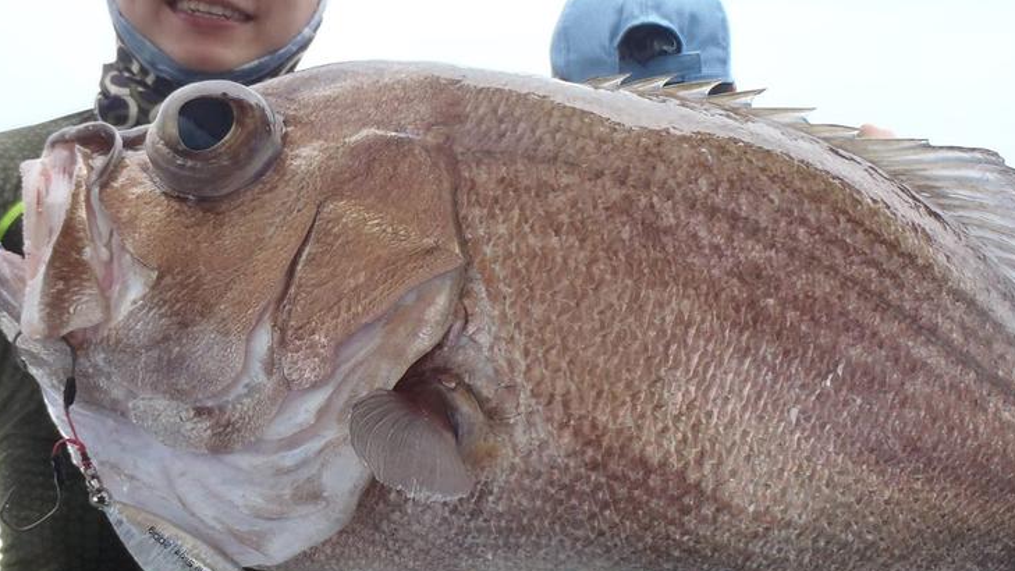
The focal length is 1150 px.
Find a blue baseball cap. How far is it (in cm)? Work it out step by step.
Position in the image: (634, 11)
Edges: (556, 27), (727, 27)
Span in the image = 727 - 556 = 171 px
Actual span ~ 17.0 cm
Distance from the camera = focal length * actual span / span in the image = 1150 * 17.0 / 171 = 114.3 cm
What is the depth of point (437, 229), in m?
0.469
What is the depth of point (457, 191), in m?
0.477
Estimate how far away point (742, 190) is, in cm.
50.7
